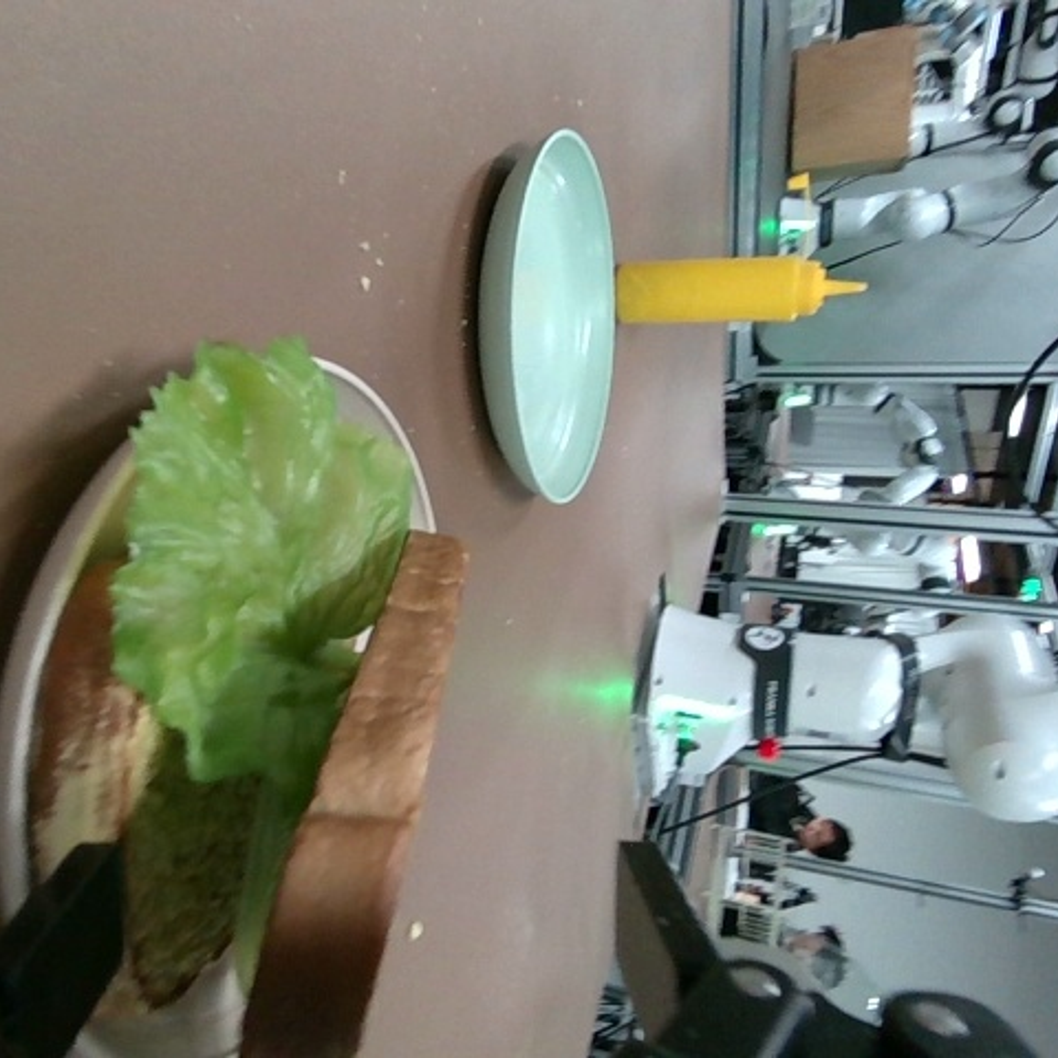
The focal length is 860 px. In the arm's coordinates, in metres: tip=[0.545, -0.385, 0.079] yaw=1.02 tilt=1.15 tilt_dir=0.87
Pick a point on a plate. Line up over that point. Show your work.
Plate: at (547, 254)
Going straight down, the gripper lands at: (170, 808)
Error right in the image ≈ 0.389 m
Error up in the image ≈ 0.148 m
Image right, in the arm's axes = (cos(yaw), sin(yaw)) = (cos(1.02), sin(1.02)) = (0.523, 0.852)
Image up, in the arm's axes = (-sin(yaw), cos(yaw)) = (-0.852, 0.523)
Move = error right * image right + error up * image up = 0.389 * (0.523, 0.852) + 0.148 * (-0.852, 0.523) = (0.077, 0.409) m
Goal = tip + move = (0.545, -0.385) + (0.077, 0.409) = (0.622, 0.024) m
Distance to move = sqrt(0.077^2 + 0.409^2) = 0.416 m
Lined up to begin with (within 0.02 m)? 0.416 >= 0.02, so no
